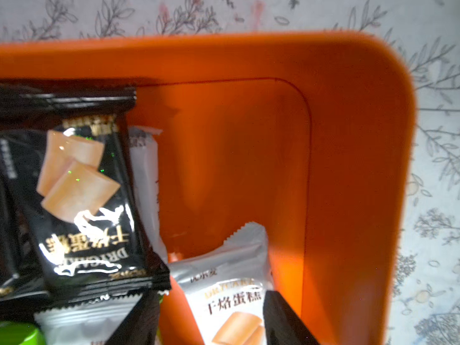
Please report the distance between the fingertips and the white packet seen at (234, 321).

29 millimeters.

